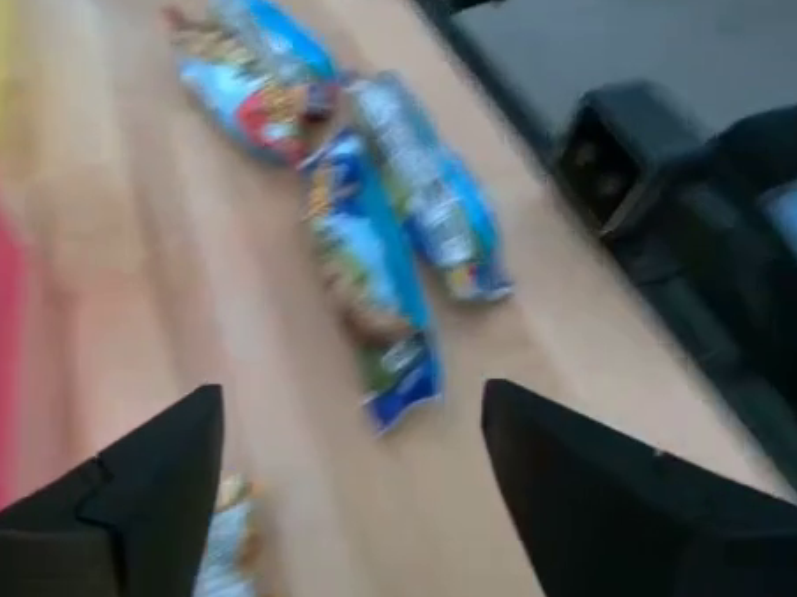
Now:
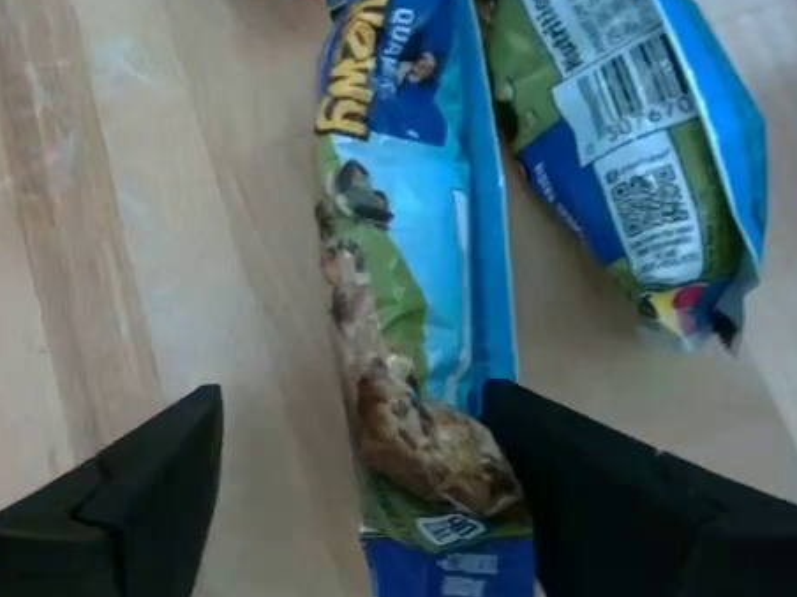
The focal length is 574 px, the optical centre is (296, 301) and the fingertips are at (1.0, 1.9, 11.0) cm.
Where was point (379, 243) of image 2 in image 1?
[345, 254]
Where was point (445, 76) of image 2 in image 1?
[363, 193]
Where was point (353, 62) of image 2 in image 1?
[320, 188]
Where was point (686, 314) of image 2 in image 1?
[474, 277]
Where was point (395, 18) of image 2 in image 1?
[339, 168]
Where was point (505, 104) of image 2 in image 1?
[392, 207]
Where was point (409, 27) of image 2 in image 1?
[346, 170]
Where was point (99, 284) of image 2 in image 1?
[195, 298]
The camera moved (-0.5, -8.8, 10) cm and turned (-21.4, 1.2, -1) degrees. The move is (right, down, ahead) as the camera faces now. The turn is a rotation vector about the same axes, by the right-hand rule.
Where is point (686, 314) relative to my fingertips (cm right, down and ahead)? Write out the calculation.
Same point in image 1: (474, 277)
Lens distortion: small
Without the rotation = (474, 277) rotated by (21.4, -1.2, 1) degrees = (479, 52)
Disparity in y = 52 - 314 = -262 px
Pixels from centre = 52 - 301 = -249 px
Depth = (focal length * move down - pixels from centre * move ahead) / disparity = (574 * (-8.8) - (-249) * 10) / (-262) = (-5051.2 - (-2490)) / (-262) = -2561.2 / (-262) = 9.8 cm
Right of the camera = (x - centre x) * depth / focal length = (686 - 296) * 9.8 / 574 = 6.7 cm
Down from the camera = (y - centre y) * depth / focal length = (314 - 301) * 9.8 / 574 = 0.2 cm
Offset = (right, down, depth) - fingertips = (6.7, 0.2, 9.8) - (1.0, 1.9, 11.0) = (5.7, -1.7, -1.2) cm
Would closing now pinch that exact spot? no
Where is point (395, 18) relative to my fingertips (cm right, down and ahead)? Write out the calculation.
Same point in image 1: (339, 168)
Lens distortion: small
Without the rotation = (339, 168) rotated by (21.4, -1.2, 1) degrees = (338, -91)
Disparity in y = -91 - 18 = -109 px
Pixels from centre = -91 - 301 = -392 px
Depth = (focal length * move down - pixels from centre * move ahead) / disparity = (574 * (-8.8) - (-392) * 10) / (-109) = (-5051.2 - (-3920)) / (-109) = -1131.2 / (-109) = 10.4 cm
Right of the camera = (x - centre x) * depth / focal length = (395 - 296) * 10.4 / 574 = 1.8 cm
Down from the camera = (y - centre y) * depth / focal length = (18 - 301) * 10.4 / 574 = -5.1 cm
Offset = (right, down, depth) - fingertips = (1.8, -5.1, 10.4) - (1.0, 1.9, 11.0) = (0.8, -7.0, -0.6) cm
Would closing now pinch that exact spot? no
